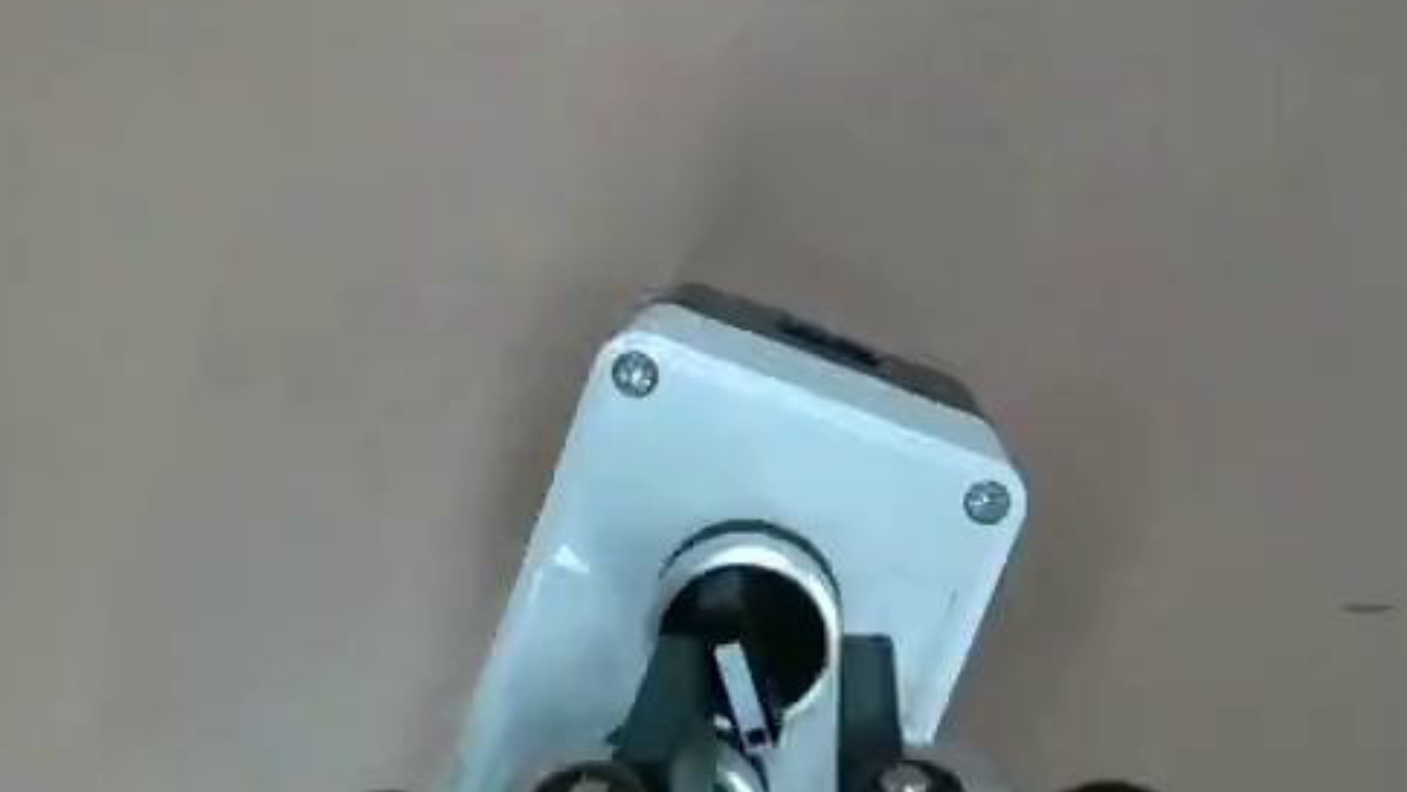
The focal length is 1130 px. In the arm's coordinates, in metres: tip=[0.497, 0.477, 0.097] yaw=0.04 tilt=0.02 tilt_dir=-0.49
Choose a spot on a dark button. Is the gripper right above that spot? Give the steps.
Dark button: at (747, 572)
Where the gripper would land: (788, 660)
Gap right in the picture: about -0.007 m
Gap up in the picture: about 0.012 m
Picture right, in the arm's axes = (cos(yaw), sin(yaw)) = (cos(0.04), sin(0.04)) = (0.999, 0.040)
Picture up, in the arm's axes = (-sin(yaw), cos(yaw)) = (-0.040, 0.999)
Move = gap right * picture right + gap up * picture up = -0.007 * (0.999, 0.040) + 0.012 * (-0.040, 0.999) = (-0.007, 0.012) m
Goal = tip + move = (0.497, 0.477) + (-0.007, 0.012) = (0.490, 0.489) m
Distance to move = sqrt((-0.007)^2 + 0.012^2) = 0.014 m
Lined up (within 0.02 m)? 0.014 < 0.02, so yes
